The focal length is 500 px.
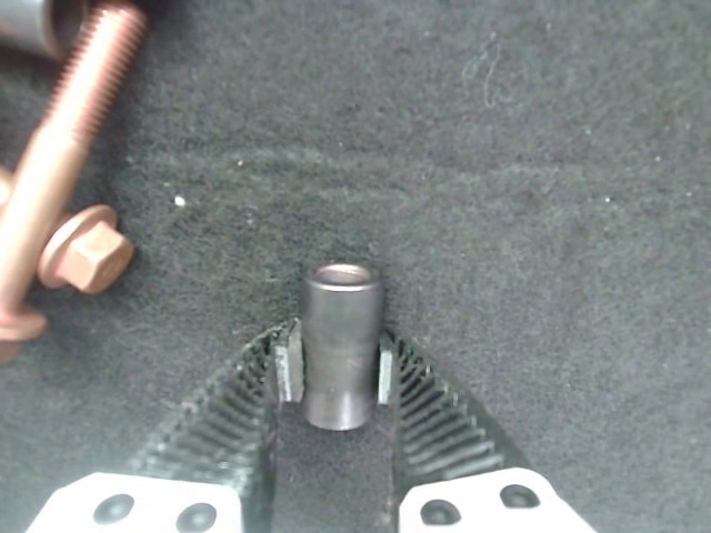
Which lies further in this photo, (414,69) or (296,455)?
(296,455)

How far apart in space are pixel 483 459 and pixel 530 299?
4.5 centimetres

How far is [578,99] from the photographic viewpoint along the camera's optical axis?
10.1 centimetres

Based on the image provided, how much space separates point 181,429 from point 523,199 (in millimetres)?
81

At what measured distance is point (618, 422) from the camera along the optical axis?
12.6cm

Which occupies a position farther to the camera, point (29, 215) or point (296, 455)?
point (296, 455)

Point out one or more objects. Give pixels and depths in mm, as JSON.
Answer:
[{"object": "black desk", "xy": [533, 166], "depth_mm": 106}, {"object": "dark sleeve", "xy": [341, 301], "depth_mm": 103}, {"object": "copper bolt", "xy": [62, 146], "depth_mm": 95}]

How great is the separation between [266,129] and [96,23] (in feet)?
0.116

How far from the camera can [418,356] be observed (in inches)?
4.24

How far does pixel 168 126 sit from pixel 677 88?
0.104m

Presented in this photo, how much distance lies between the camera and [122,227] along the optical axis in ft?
0.377

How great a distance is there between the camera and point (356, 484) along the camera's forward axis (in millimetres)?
137

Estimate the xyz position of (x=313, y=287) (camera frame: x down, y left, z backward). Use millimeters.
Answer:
(4, 11, -104)

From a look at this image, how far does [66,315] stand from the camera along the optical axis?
0.123 meters

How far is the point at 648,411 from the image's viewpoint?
0.406ft

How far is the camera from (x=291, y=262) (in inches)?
4.57

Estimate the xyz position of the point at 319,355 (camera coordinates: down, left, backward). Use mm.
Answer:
(19, 10, -109)
